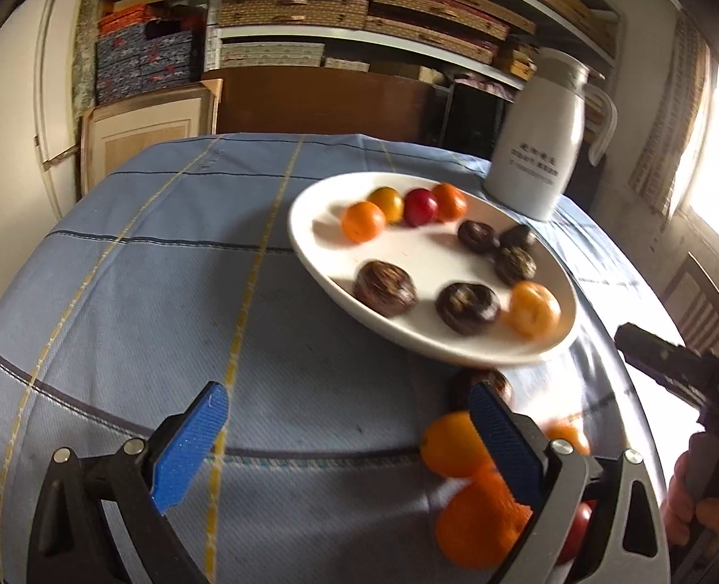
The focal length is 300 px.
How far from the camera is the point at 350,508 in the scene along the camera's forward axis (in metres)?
0.110

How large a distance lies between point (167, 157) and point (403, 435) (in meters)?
0.507

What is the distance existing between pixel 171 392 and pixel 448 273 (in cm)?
21.9

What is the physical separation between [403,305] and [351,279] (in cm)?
4.7

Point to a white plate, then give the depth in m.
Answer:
[428,260], 0.250 m

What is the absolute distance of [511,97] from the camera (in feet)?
3.369

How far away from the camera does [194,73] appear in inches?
31.40

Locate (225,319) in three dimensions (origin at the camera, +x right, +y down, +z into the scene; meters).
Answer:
(-0.087, 0.017, 0.178)

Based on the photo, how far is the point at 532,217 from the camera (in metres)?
0.419

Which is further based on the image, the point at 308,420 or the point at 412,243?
the point at 412,243

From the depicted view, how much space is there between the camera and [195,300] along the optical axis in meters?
0.185

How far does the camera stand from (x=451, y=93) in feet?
2.992

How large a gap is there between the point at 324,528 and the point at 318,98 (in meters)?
1.177

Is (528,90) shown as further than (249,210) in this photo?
Yes

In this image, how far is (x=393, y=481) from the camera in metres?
0.123

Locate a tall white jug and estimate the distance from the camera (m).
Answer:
(539, 145), 0.349 m

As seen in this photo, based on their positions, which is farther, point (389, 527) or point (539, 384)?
point (539, 384)

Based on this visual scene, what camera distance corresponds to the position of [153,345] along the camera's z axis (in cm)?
15.2

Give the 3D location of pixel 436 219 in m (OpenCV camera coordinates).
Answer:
(0.081, -0.077, 0.301)
